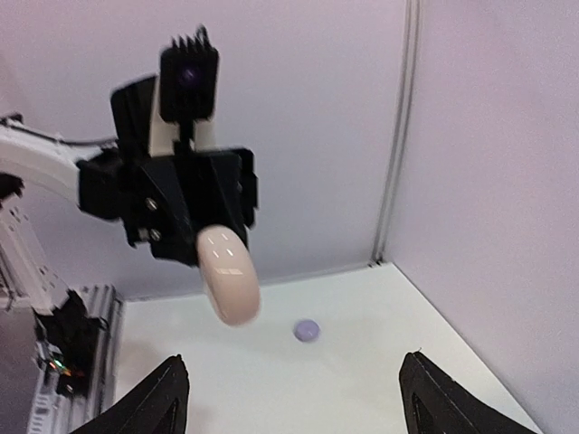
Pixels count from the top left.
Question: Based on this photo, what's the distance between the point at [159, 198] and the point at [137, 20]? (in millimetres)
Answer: About 502 mm, straight-line.

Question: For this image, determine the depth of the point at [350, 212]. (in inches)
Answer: It's about 31.2 in away.

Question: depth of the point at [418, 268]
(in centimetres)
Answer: It's roughly 71.8 cm from the lens.

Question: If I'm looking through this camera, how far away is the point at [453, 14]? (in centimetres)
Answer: Its depth is about 48.5 cm.

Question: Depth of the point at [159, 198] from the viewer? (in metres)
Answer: Depth: 0.158 m.

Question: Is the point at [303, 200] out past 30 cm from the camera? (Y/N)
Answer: Y

